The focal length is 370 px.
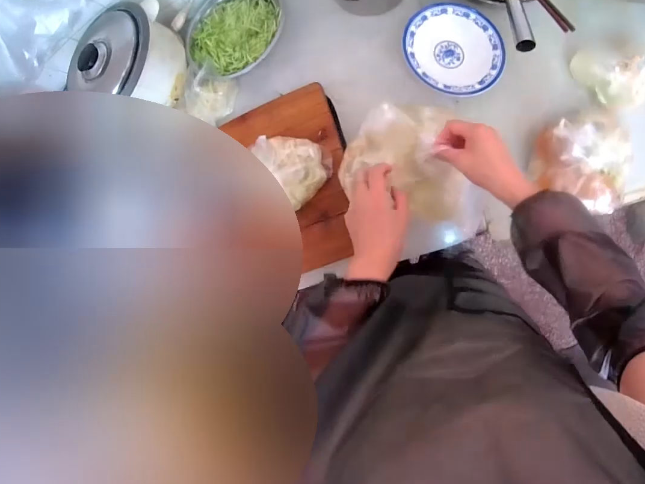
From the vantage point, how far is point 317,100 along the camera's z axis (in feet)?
1.959

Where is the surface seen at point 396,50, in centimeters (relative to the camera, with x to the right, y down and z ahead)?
(10.7, -31.4, 54.1)

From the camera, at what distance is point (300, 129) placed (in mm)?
598

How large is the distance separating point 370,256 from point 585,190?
0.349m

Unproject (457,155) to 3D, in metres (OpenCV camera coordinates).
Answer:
(0.159, -0.104, 0.414)

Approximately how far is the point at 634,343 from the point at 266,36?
70.9 cm

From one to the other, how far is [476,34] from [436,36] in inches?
2.71

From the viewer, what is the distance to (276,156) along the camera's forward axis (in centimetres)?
55.4

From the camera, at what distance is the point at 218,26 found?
59.7 centimetres

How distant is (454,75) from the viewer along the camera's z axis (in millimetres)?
531

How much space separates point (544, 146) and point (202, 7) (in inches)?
26.60

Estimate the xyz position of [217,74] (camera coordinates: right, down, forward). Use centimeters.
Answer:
(-20.1, -28.8, 59.5)

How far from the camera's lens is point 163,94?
571 mm

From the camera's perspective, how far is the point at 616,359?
273 millimetres

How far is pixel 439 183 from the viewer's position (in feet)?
1.765

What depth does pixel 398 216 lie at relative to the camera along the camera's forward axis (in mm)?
454
